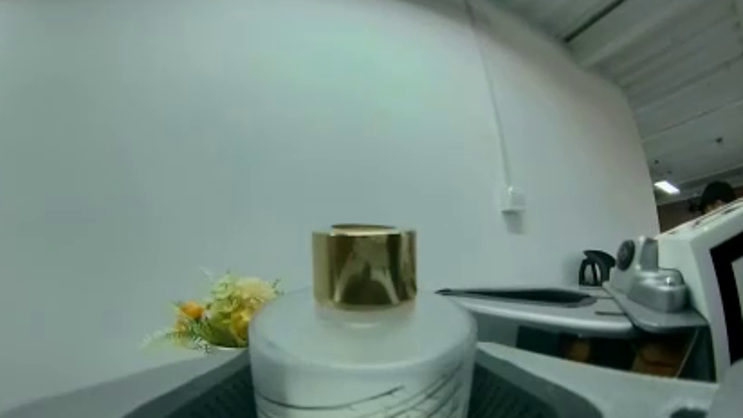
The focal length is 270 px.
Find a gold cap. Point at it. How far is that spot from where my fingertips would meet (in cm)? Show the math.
Where the fingertips would meet: at (382, 344), depth ≈ 11.0 cm
Gold cap: at (365, 267), depth ≈ 6.7 cm
Forward = object depth - fingertip depth = 6.7 - 11.0 = -4.3 cm
Right of the fingertips ≈ -0.8 cm
Down from the fingertips ≈ -4.2 cm
Total distance = √(forward² + right² + down²) = √((-4.3)² + (-0.8)² + (-4.2)²) = 6.1 cm
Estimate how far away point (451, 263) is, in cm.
75.2
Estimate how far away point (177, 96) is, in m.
0.62
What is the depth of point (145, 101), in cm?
59.3
